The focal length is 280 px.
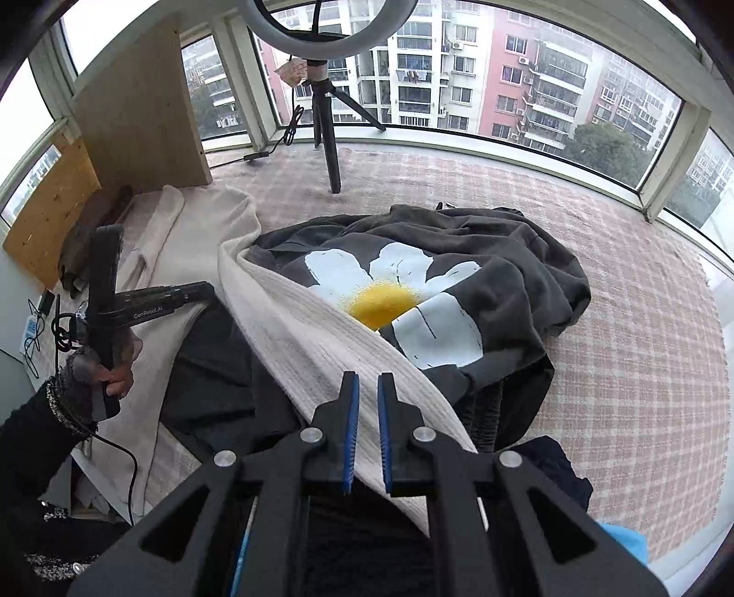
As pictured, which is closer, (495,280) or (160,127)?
(495,280)

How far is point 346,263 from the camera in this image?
25.6 cm

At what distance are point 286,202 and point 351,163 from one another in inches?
5.58

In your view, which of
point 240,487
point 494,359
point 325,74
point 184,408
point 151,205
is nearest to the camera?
point 240,487

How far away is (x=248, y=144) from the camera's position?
53.6 cm

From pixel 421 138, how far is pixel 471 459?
564 mm

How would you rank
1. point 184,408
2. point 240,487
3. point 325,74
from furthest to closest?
point 325,74
point 184,408
point 240,487

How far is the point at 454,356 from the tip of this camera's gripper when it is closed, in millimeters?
89

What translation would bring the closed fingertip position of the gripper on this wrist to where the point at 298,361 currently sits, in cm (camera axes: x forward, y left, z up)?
(4.4, 4.5, 0.0)

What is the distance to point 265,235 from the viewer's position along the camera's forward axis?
354 mm

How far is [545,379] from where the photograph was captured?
23.4 cm

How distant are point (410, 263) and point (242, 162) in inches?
19.49

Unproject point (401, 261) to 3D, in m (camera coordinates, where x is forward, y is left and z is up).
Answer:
(0.249, -0.029, 0.038)

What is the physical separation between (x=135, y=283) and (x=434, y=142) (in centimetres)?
61.1

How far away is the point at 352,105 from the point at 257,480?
21.40 inches

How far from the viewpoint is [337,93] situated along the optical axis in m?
0.385

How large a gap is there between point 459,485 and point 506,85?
1.885 ft

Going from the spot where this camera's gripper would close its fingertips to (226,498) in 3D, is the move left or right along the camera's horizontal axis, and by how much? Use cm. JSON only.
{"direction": "left", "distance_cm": 3.5}

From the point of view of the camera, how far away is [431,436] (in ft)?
0.249

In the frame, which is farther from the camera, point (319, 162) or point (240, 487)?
point (319, 162)

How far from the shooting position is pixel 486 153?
460 millimetres

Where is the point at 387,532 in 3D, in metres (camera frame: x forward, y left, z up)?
(0.163, -0.015, -0.175)

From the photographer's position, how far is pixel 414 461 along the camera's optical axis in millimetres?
70

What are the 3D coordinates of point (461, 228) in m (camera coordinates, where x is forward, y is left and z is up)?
(0.272, -0.095, 0.076)

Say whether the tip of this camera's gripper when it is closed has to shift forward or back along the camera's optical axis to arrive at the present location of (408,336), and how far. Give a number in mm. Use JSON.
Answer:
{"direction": "forward", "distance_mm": 70}

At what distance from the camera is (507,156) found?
0.452 meters

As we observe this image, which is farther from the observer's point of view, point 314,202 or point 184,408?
point 314,202
